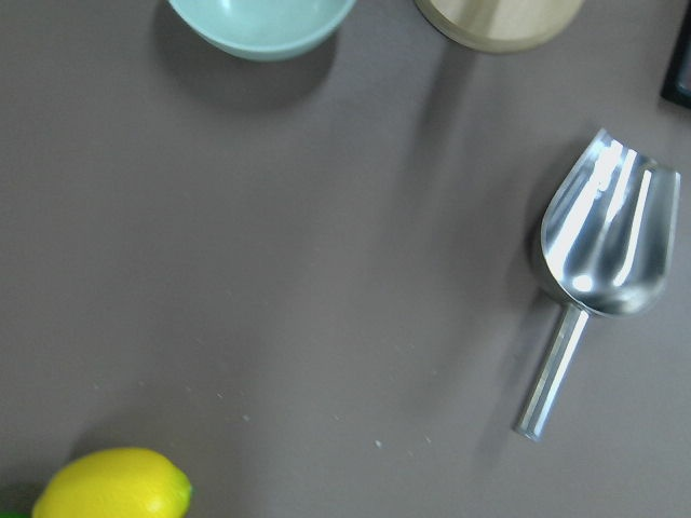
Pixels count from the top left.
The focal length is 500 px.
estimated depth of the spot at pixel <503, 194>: 382 millimeters
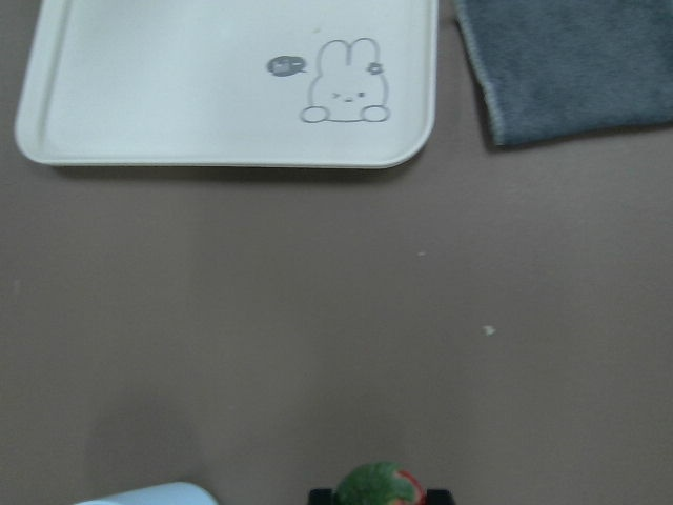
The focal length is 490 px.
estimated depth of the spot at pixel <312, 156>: 323 millimeters
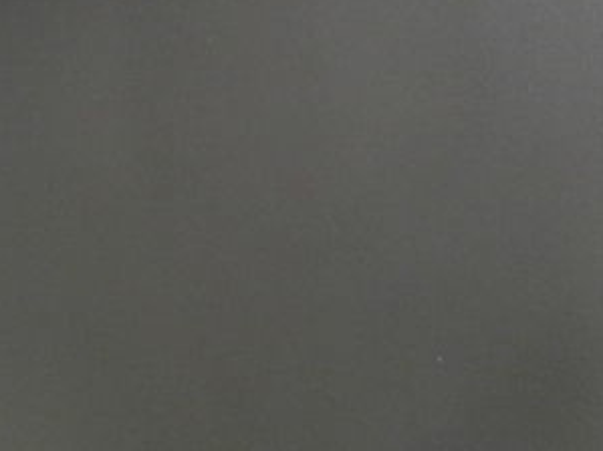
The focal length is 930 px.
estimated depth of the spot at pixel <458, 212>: 302 millimeters
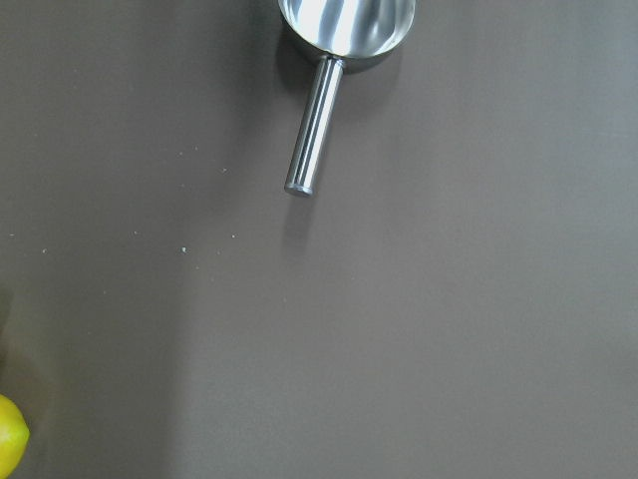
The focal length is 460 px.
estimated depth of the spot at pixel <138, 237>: 337 millimeters
